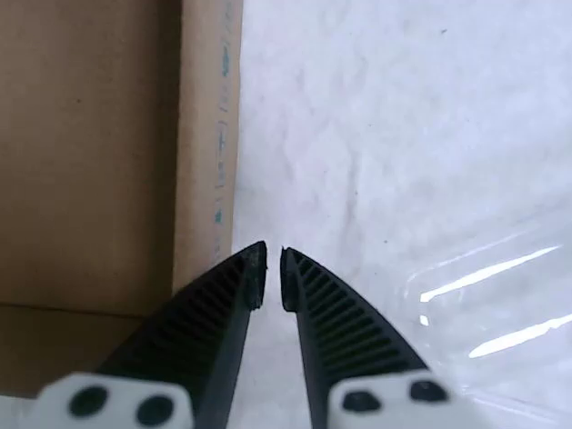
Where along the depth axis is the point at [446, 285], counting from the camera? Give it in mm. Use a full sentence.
The image puts the point at [446, 285] at a depth of 153 millimeters.
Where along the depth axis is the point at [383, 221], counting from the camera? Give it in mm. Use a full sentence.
The image puts the point at [383, 221] at a depth of 152 millimeters.
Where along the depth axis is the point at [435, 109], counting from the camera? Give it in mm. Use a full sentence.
The image puts the point at [435, 109] at a depth of 145 millimeters.
